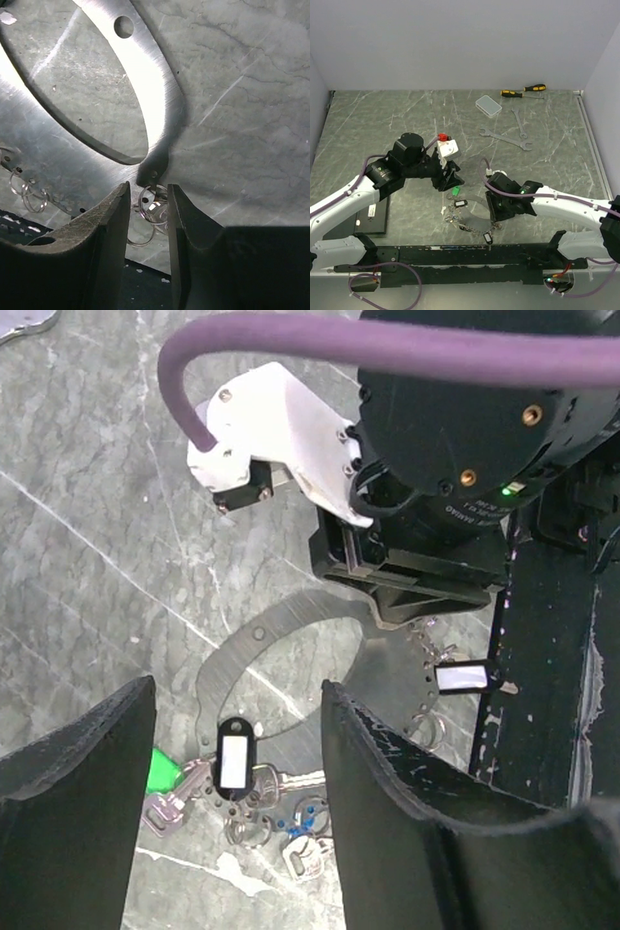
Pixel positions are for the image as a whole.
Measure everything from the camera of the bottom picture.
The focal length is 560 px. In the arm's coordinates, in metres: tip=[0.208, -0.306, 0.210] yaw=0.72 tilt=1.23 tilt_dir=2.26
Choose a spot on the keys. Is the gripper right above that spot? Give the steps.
Keys: pixel (231, 782)
Where the gripper would land: (221, 762)
Error right in the image ≈ 0.006 m
Error up in the image ≈ -0.011 m
Image right, in the arm's axes = (cos(yaw), sin(yaw)) = (cos(0.72), sin(0.72)) = (0.752, 0.659)
Image up, in the arm's axes = (-sin(yaw), cos(yaw)) = (-0.659, 0.752)
Move = error right * image right + error up * image up = 0.006 * (0.752, 0.659) + (-0.011) * (-0.659, 0.752) = (0.012, -0.004) m
Target = tip + move = (0.208, -0.306) + (0.012, -0.004) = (0.220, -0.310) m
Length of the move = sqrt(0.012^2 + (-0.004)^2) = 0.013 m
Lined up (within 0.02 m)? 0.013 < 0.02, so yes
